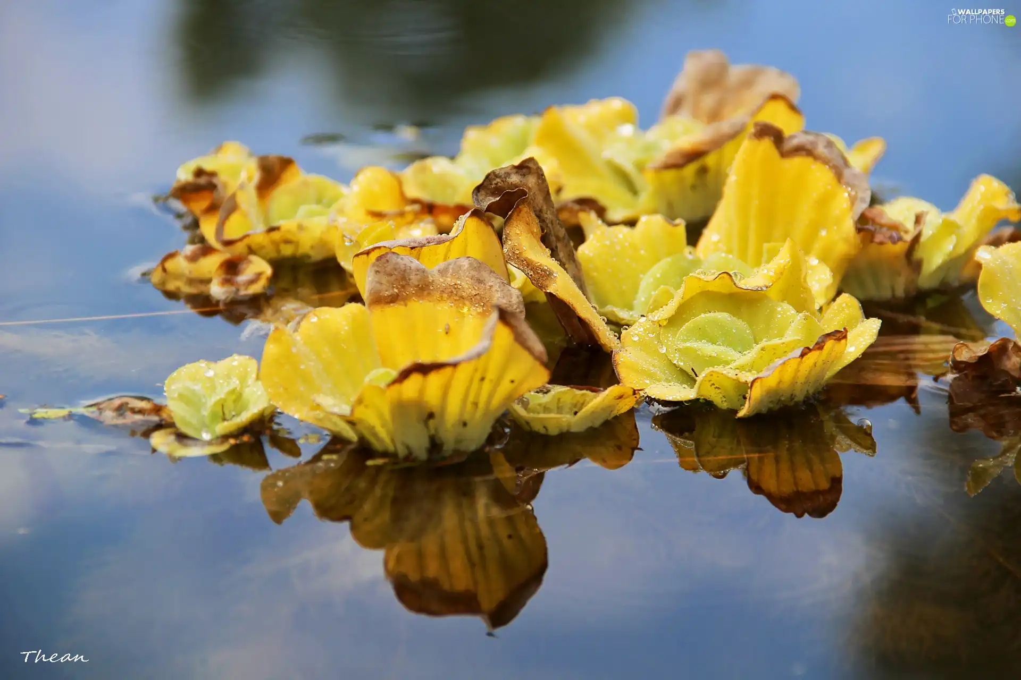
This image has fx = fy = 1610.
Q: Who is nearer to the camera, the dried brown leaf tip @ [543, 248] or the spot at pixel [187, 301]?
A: dried brown leaf tip @ [543, 248]
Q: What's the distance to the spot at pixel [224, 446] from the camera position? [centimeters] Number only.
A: 46.3
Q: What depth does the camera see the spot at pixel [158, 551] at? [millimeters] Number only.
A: 428
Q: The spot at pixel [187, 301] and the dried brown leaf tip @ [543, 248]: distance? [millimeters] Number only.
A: 159
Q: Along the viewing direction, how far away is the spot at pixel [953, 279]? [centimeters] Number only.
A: 57.2
